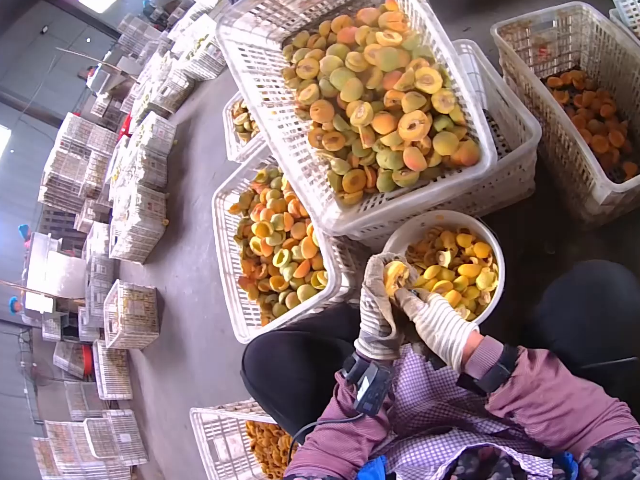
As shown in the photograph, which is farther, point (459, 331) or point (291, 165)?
point (291, 165)

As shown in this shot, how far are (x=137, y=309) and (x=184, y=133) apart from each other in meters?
1.393

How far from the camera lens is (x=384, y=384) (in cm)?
31.6

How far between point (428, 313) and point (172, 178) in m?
2.188

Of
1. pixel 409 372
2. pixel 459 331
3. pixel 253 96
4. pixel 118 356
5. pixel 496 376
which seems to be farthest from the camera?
pixel 118 356

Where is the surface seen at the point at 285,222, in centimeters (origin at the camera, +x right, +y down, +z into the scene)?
(-9.1, -4.7, 78.3)

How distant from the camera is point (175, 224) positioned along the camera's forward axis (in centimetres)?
173.5

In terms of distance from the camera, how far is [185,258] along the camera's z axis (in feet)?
5.036

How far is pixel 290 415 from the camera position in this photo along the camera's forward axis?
1.326 feet

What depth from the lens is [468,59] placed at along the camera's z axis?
1.905 ft

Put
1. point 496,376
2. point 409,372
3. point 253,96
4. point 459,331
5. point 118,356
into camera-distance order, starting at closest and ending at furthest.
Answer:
point 496,376 → point 459,331 → point 409,372 → point 253,96 → point 118,356

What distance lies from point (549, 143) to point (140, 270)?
2.481 metres

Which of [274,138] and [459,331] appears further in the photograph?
[274,138]

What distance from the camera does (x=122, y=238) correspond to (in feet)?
5.985

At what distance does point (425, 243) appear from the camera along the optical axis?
24.47 inches

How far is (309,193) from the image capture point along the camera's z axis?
1.838 ft

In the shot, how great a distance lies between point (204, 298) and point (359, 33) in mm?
1271

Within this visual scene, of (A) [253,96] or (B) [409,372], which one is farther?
(A) [253,96]

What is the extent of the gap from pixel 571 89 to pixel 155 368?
2519 millimetres

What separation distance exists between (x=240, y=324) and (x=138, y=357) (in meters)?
1.771

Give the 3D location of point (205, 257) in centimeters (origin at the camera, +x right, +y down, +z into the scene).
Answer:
(-58.4, 8.7, 141.4)

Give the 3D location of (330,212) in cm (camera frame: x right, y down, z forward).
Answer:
(2.1, -5.6, 60.2)

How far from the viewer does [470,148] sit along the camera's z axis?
1.548 feet
